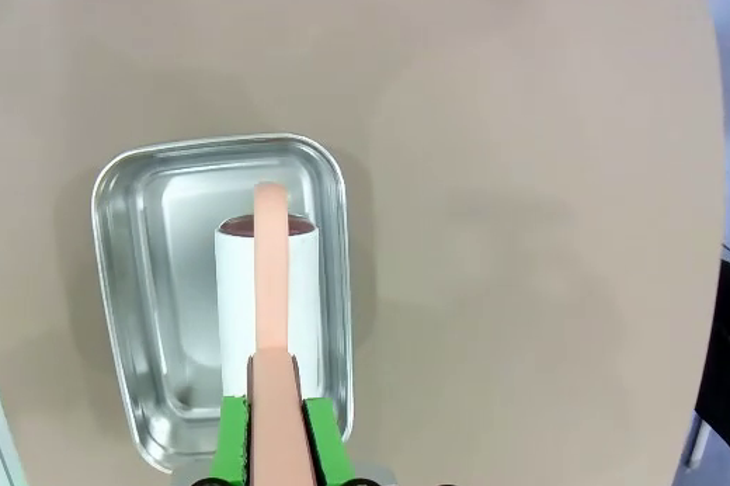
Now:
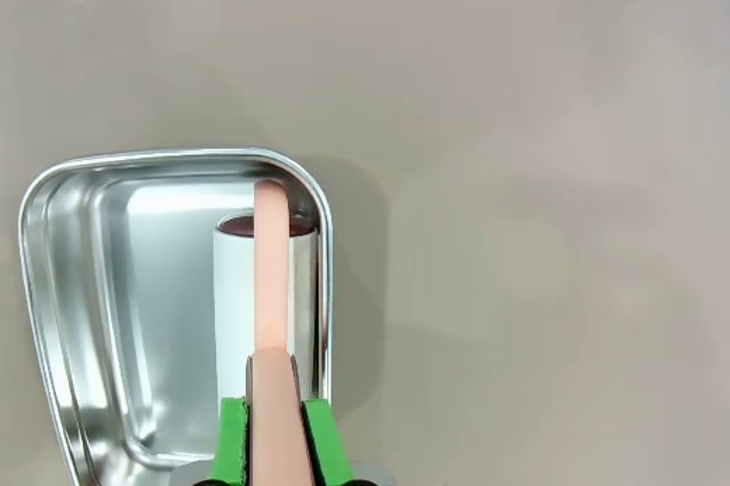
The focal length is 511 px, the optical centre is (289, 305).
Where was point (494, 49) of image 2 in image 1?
[442, 58]
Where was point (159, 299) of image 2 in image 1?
[192, 269]
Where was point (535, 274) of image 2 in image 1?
[486, 225]
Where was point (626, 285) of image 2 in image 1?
[559, 229]
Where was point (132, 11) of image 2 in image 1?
[161, 36]
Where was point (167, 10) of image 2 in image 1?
[191, 35]
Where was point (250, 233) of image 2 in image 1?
moved
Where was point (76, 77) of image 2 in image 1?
[115, 90]
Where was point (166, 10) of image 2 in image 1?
[190, 35]
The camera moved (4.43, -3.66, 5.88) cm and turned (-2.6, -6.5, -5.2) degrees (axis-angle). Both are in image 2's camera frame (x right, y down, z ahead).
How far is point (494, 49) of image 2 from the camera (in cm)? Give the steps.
In image 1: (442, 58)
Lens distortion: too large to triangulate
Depth by eye ≈ 20.1 cm
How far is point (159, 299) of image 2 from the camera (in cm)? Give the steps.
In image 1: (192, 269)
Lens distortion: small
Corrected for the turn = (192, 269) rotated by (2.6, 6.5, 5.2) degrees = (255, 240)
Parallax in x = 255 - 159 = 96 px
Pixels from centre = 255 - 289 = -34 px
Depth = (focal length · move right - pixels from centre · move ahead) / parallax = (511 · 4.43 - (-34) · 5.88) / 96 = (2263.73 - (-199.92)) / 96 = 2463.65 / 96 = 25.7 cm
